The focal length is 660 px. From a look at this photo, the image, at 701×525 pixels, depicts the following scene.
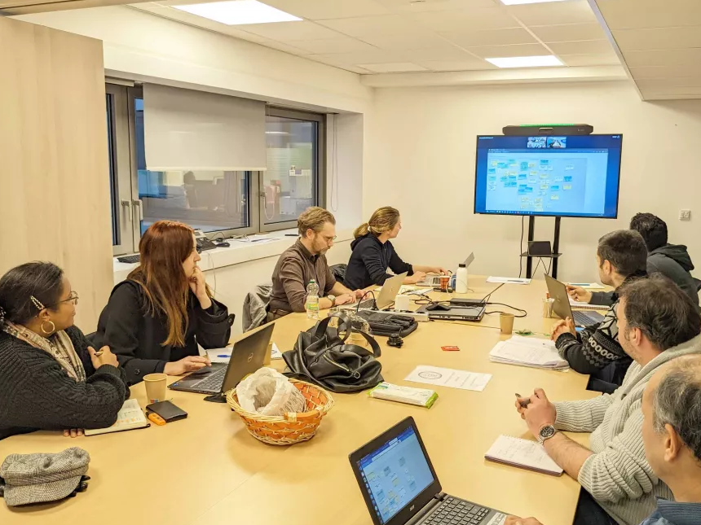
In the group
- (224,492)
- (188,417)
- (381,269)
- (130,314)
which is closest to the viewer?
(224,492)

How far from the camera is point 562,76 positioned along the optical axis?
6.28 meters

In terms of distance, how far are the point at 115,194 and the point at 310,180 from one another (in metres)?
2.86

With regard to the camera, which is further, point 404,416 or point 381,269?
point 381,269

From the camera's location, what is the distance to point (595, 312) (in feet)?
13.2

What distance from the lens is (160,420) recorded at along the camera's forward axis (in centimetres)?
222

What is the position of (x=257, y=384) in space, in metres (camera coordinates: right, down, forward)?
(-0.30, 0.39, 2.12)

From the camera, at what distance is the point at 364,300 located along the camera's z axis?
4087 mm

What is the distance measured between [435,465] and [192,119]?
13.4 feet

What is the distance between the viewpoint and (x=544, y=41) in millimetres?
4962

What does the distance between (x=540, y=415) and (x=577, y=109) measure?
514 cm

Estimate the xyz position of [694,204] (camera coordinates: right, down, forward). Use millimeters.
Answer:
(3346, -562, 6283)

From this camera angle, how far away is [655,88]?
556 cm

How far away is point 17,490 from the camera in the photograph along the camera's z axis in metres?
1.69

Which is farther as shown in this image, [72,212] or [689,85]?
[689,85]

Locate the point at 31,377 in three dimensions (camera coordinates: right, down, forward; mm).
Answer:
(-937, 338, 1977)

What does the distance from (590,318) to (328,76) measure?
378cm

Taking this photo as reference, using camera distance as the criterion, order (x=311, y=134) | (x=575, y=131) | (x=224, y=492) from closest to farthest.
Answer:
(x=224, y=492), (x=575, y=131), (x=311, y=134)

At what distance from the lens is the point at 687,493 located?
3.98ft

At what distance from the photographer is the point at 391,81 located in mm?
7065

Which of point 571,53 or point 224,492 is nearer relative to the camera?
point 224,492

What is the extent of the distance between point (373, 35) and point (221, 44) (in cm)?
116

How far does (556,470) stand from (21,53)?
9.67ft
